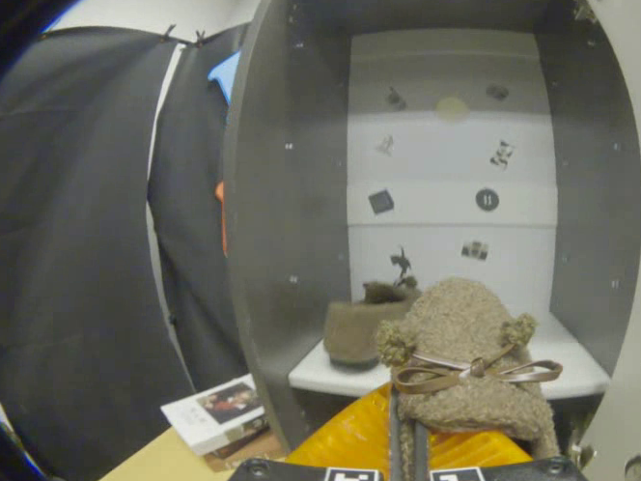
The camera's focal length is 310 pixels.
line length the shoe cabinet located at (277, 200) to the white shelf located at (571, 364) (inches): 15.0
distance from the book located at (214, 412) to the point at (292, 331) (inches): 14.3
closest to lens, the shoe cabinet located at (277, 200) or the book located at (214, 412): shoe cabinet
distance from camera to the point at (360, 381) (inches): 11.2
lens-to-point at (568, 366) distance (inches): 8.6
